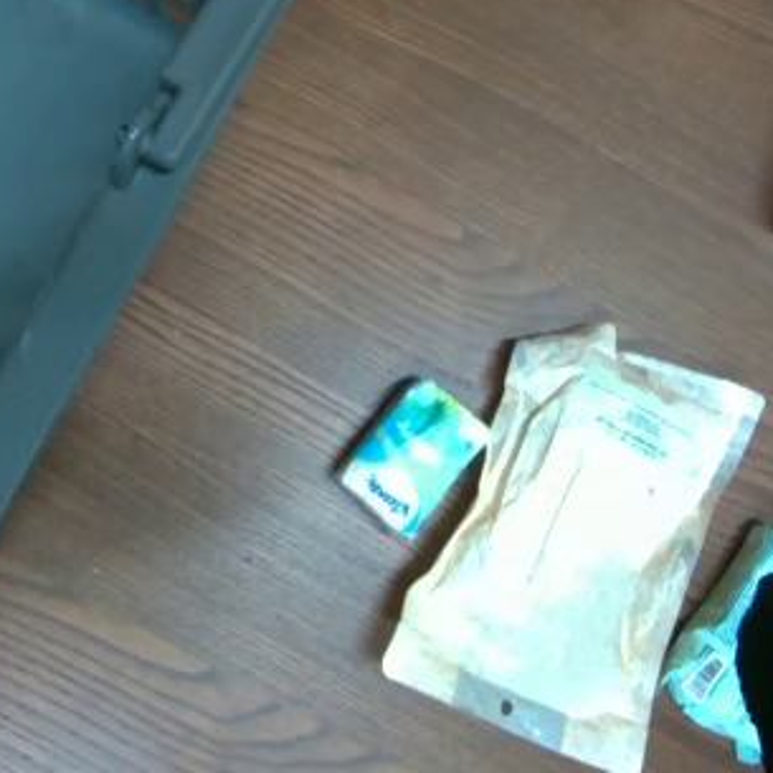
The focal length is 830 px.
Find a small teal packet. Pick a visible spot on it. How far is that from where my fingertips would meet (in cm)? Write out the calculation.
Where the fingertips would meet: pixel (332, 610), depth ≈ 9.5 cm
Small teal packet: pixel (424, 442), depth ≈ 44.0 cm
Ahead = object depth - fingertip depth = 44.0 - 9.5 = 34.5 cm
Right of the fingertips ≈ 4.6 cm
Down from the fingertips ≈ 3.2 cm
Straight-line distance = sqrt(ahead^2 + right^2 + down^2) = sqrt(34.5^2 + 4.6^2 + 3.2^2) = 35.0 cm
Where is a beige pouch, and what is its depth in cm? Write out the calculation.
Location: (543, 606)
Edges: (477, 495), (687, 579)
Span in the image = sqrt((687 - 477)^2 + (579 - 495)^2) = 226 px
True span ≈ 12.5 cm
Depth = focal length * true span / span in the image = 830 * 12.5 / 226 = 45.9 cm
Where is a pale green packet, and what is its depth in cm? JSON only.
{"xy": [700, 670], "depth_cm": 45.6}
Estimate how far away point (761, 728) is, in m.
0.092
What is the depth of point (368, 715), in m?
0.447
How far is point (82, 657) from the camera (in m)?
0.430
